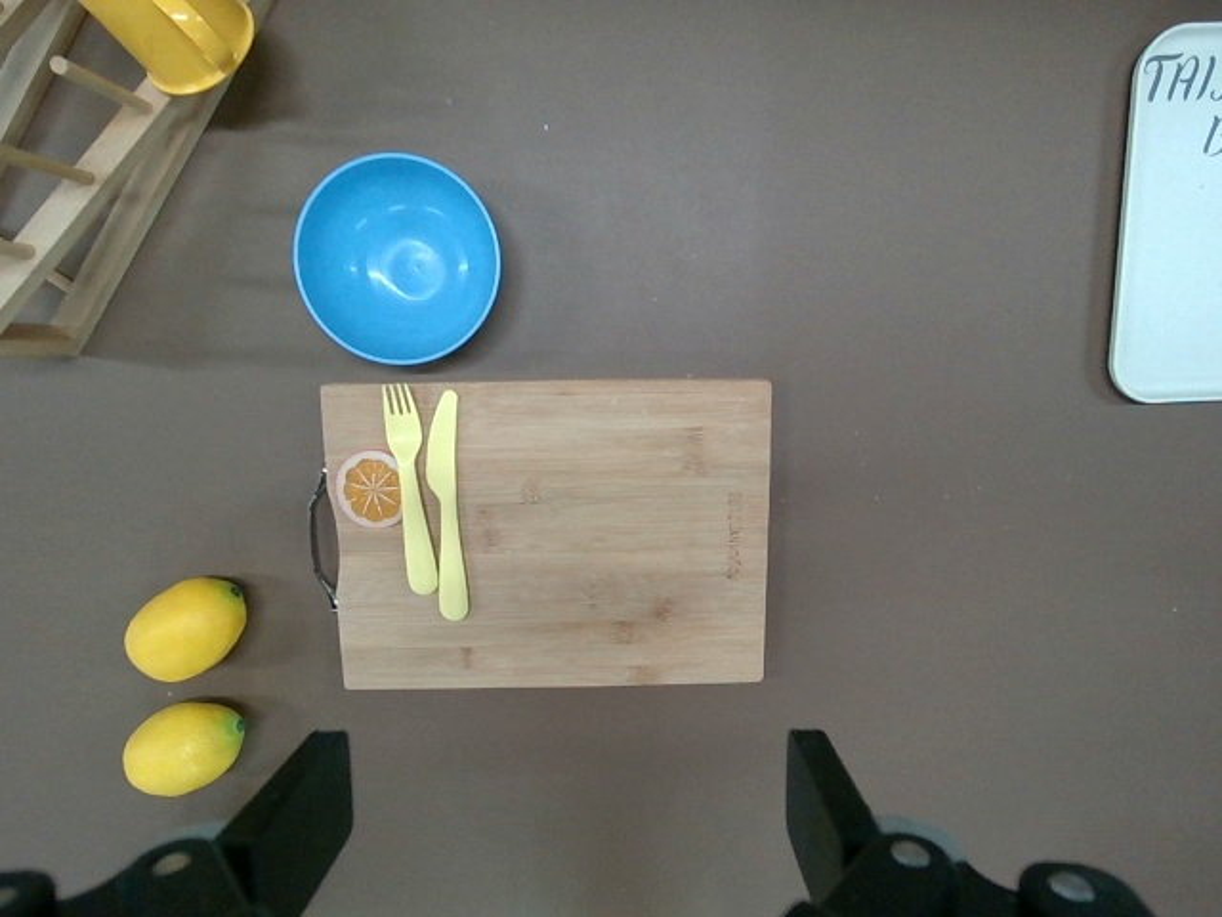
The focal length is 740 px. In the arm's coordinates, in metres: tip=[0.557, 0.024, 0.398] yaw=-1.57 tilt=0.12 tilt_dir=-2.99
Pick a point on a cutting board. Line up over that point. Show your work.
Cutting board: pixel (552, 532)
Where the gripper would land: (593, 444)
Gap right in the picture ≈ -0.032 m
Gap up in the picture ≈ -0.066 m
Picture right, in the arm's axes = (cos(yaw), sin(yaw)) = (cos(-1.57), sin(-1.57)) = (0.001, -1.000)
Picture up, in the arm's axes = (-sin(yaw), cos(yaw)) = (1.000, 0.001)
Move = gap right × picture right + gap up × picture up = -0.032 × (0.001, -1.000) + (-0.066) × (1.000, 0.001) = (-0.066, 0.032) m
New position = tip + move = (0.557, 0.024) + (-0.066, 0.032) = (0.491, 0.056) m
Distance to move = √((-0.066)² + 0.032²) = 0.073 m
Lined up already (within 0.02 m)? 0.073 ≥ 0.02, so no
